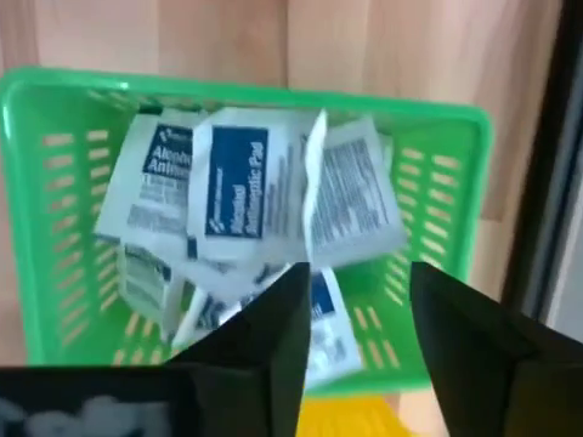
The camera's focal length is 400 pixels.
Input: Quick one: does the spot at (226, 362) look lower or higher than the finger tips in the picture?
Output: lower
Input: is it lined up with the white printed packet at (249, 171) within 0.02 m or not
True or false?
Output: false
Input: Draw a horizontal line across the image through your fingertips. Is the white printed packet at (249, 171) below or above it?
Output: above
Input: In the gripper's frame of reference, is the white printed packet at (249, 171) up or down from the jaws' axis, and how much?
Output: up 0.025 m
